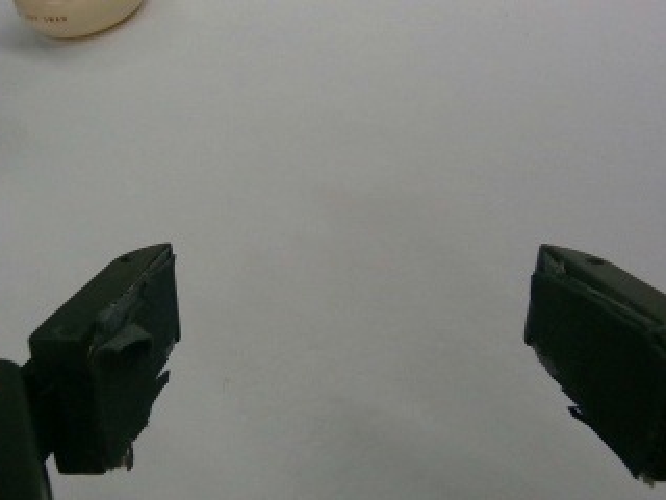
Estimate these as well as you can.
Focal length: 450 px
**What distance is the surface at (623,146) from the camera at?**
Around 22.7cm.

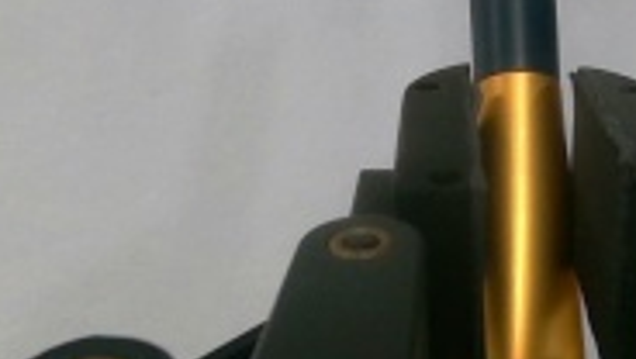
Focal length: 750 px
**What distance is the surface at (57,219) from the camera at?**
Around 18.8cm.

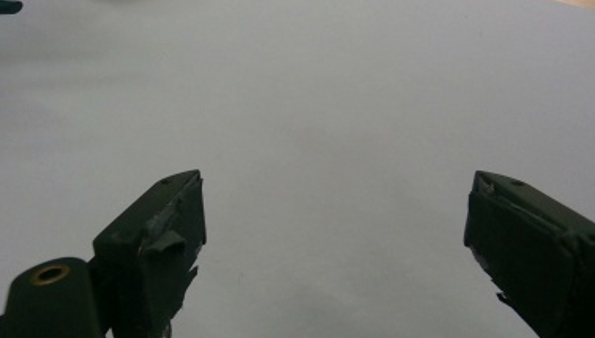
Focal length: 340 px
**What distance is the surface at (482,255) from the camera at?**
Around 8.9cm.

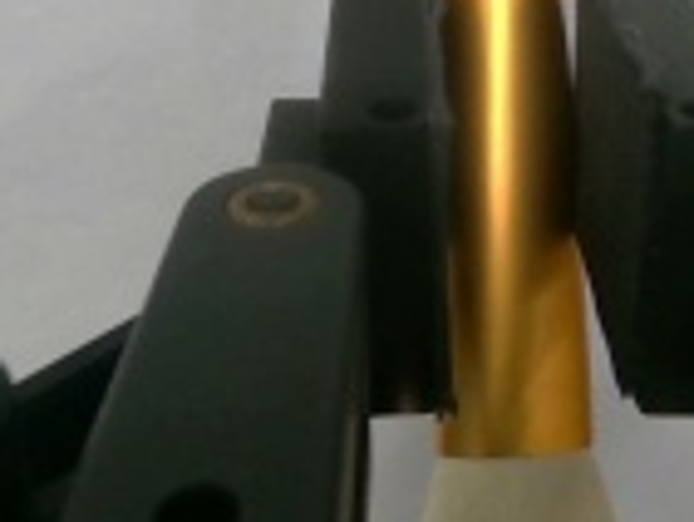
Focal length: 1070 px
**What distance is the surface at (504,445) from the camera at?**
Around 9.7cm.

